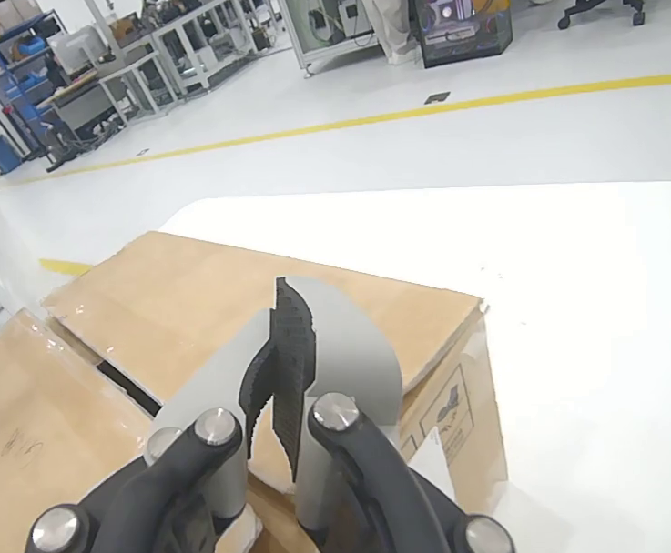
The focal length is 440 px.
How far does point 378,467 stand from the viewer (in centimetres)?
7.7

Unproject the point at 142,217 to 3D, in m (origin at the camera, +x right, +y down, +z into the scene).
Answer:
(-1.222, -0.363, 2.642)

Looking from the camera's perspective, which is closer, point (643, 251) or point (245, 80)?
point (643, 251)

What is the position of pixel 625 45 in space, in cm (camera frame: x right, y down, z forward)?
(131.4, -105.4, 214.3)

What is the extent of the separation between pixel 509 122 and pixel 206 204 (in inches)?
61.64

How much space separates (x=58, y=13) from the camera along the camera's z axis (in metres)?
5.46

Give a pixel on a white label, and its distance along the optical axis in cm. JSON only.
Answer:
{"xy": [432, 455], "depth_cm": 18.5}

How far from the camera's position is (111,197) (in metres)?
3.18

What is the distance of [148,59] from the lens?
15.546 feet

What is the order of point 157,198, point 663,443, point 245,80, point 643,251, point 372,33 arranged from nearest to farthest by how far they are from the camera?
1. point 663,443
2. point 643,251
3. point 157,198
4. point 372,33
5. point 245,80

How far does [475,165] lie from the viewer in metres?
1.79

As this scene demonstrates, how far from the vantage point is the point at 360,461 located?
0.08 m

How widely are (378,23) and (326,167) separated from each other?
1.29 m

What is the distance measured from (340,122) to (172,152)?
162.0cm

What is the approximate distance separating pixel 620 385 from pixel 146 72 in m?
5.79

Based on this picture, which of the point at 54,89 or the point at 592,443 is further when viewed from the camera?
the point at 54,89

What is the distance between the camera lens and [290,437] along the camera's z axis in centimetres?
11.4

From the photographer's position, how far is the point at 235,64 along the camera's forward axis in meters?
5.00
